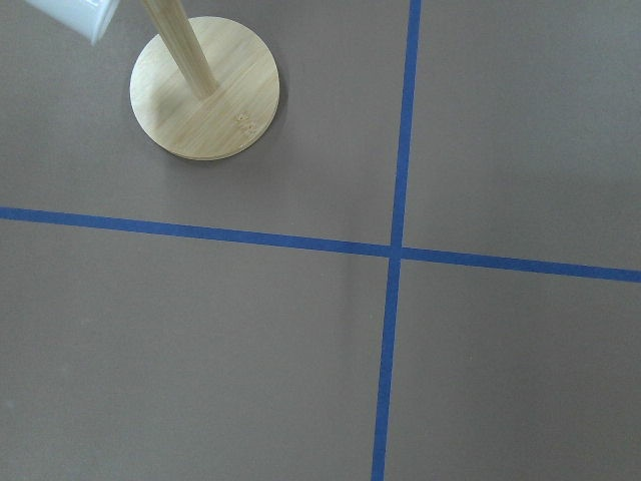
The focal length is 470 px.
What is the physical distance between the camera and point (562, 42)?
0.414 m

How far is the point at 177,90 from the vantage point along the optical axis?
39.4 cm

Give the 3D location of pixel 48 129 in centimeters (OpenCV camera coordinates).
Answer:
(-23.5, -9.8, 40.1)

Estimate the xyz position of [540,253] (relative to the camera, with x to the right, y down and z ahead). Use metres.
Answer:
(0.185, 0.008, 0.393)

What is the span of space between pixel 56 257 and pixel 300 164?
21.9 cm

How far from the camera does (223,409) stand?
37.6 centimetres

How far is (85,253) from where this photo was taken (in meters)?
0.389

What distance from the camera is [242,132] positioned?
1.280ft

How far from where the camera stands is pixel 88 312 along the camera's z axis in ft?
1.259

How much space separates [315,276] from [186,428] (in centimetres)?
16.0

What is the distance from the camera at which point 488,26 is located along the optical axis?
0.415 meters

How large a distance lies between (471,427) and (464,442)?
0.52 inches

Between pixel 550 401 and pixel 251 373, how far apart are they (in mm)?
245

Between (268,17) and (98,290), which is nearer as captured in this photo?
(98,290)

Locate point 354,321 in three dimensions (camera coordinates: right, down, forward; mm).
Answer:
(27, 64, 385)

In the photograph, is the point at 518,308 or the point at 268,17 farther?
the point at 268,17

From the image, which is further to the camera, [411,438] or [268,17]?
[268,17]

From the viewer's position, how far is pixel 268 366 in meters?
0.380

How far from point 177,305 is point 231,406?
93 mm

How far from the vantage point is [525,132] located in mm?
405

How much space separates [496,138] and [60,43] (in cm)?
39.1
